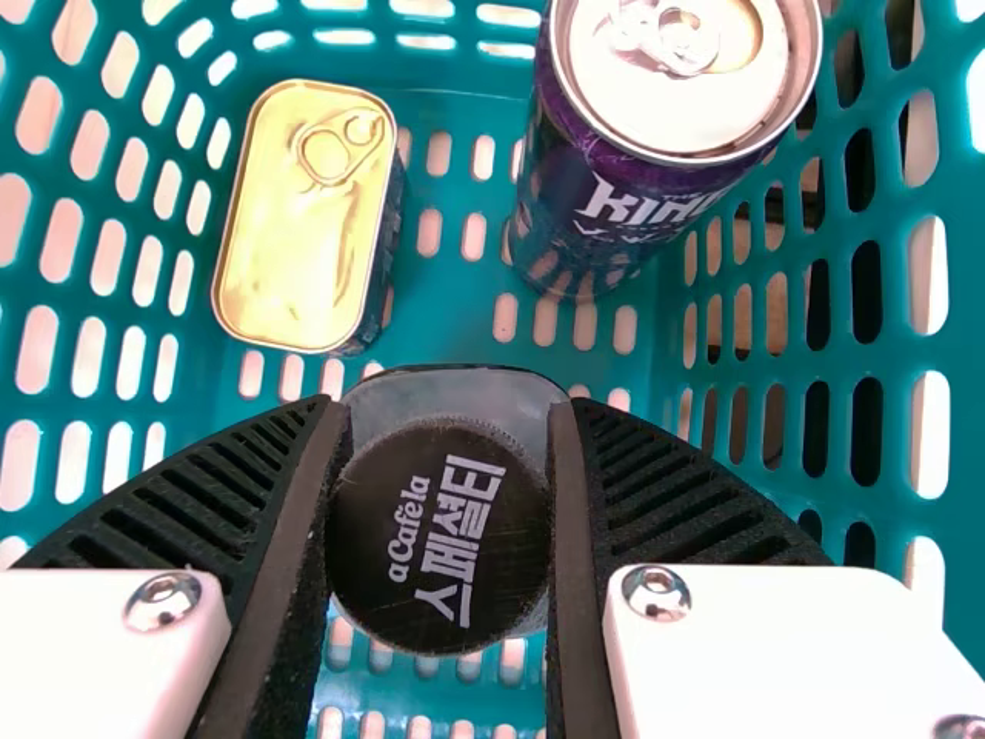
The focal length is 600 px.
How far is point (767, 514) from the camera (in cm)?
8.7
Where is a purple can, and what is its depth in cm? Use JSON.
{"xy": [665, 99], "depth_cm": 12.0}
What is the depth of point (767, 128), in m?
0.119
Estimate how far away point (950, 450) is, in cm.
11.5
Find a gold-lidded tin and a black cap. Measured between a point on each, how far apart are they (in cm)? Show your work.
Gold-lidded tin: pixel (313, 224), depth ≈ 21.8 cm
Black cap: pixel (439, 516), depth ≈ 10.1 cm
Gap in the image plane ≈ 9.5 cm
Depth gap = 21.8 - 10.1 = 11.7 cm
Total distance = √(gap in the image plane² + depth gap²) = √(9.5² + 11.7²) = 15.1 cm
